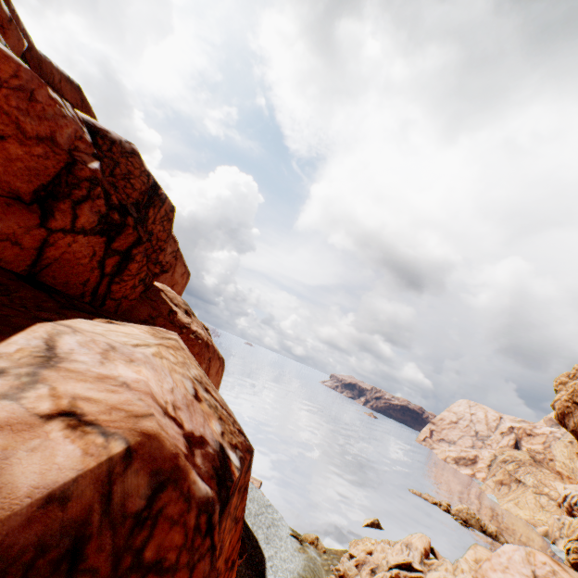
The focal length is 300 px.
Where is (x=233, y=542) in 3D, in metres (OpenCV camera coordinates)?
(-1.40, 6.44, 7.53)

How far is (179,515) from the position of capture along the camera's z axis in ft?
14.3

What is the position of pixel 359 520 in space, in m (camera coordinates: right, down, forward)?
(9.43, 30.78, 39.44)

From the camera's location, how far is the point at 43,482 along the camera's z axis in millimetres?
3383

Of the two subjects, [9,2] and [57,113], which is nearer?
[57,113]

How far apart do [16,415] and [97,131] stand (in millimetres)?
13847

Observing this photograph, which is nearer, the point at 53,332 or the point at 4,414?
the point at 4,414

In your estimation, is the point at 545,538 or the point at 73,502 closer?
the point at 73,502

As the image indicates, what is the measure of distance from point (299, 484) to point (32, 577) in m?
47.1

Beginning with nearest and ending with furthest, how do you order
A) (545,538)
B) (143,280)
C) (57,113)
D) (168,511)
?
(168,511) < (57,113) < (143,280) < (545,538)

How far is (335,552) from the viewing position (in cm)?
3008

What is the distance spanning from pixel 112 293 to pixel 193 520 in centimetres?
1266

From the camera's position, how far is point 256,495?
33572 mm

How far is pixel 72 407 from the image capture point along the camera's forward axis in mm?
4416

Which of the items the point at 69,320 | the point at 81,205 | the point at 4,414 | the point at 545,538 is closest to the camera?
the point at 4,414

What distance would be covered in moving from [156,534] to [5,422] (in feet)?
7.92

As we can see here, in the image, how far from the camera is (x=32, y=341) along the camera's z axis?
558 centimetres

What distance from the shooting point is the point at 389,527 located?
40.8 meters

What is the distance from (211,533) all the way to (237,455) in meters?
2.31

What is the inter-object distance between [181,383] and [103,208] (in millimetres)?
8795

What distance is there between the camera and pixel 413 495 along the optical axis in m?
59.0

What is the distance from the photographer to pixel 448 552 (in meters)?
40.8

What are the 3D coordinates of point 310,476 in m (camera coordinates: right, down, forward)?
(3.46, 29.83, 47.11)
